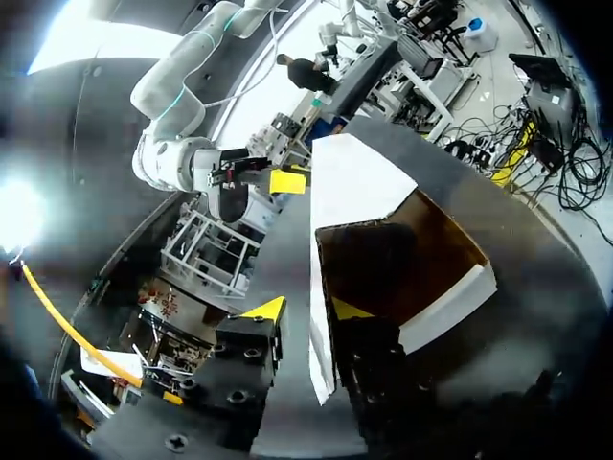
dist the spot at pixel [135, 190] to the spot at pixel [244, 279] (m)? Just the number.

2.743

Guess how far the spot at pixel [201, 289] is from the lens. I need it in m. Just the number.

3.037

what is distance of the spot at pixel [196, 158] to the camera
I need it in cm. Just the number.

25.9

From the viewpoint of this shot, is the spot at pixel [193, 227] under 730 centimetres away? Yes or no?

Yes

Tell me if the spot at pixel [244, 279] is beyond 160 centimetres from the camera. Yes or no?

Yes

